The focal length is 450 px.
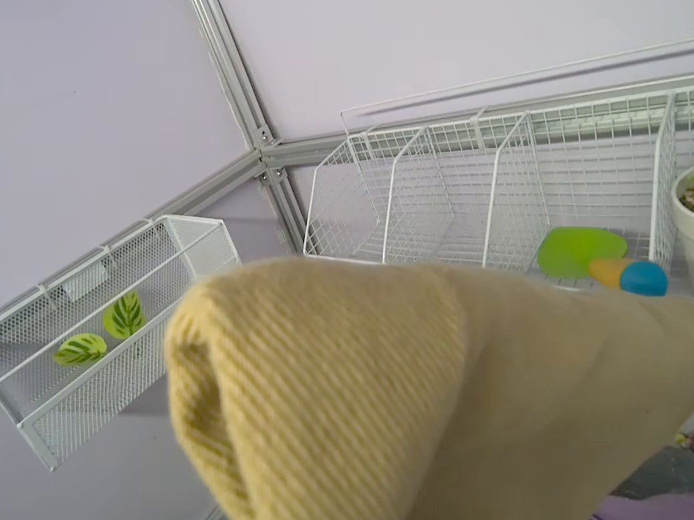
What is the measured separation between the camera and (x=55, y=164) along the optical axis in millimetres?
517

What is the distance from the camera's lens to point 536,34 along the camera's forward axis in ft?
1.440

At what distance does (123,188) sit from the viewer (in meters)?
0.579

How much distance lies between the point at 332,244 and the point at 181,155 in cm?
28.8

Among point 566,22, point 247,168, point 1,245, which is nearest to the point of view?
point 566,22

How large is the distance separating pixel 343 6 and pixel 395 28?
0.237ft

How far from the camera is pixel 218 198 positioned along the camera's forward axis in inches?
26.31

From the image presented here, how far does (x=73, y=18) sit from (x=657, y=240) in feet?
2.124

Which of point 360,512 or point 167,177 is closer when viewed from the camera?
point 360,512

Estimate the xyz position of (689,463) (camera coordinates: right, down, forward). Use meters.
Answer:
(0.370, 0.206, 0.534)

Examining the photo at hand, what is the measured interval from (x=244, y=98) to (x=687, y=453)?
70.9cm

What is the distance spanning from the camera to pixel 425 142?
1.797 ft

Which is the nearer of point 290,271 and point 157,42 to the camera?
point 290,271

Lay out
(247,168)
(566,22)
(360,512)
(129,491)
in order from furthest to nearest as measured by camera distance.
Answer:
1. (247,168)
2. (129,491)
3. (566,22)
4. (360,512)

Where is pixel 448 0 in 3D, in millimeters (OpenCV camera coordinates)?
(103, -251, 466)

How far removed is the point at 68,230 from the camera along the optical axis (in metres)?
0.533

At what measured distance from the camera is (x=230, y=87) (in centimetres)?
67.7

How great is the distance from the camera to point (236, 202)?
70.1 cm

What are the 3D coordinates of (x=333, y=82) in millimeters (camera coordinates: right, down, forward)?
(-20, -226, 600)

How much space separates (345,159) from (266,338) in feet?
1.997

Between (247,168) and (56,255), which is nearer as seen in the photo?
(56,255)

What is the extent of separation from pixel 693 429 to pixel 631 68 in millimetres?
383

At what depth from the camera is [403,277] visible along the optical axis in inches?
3.01
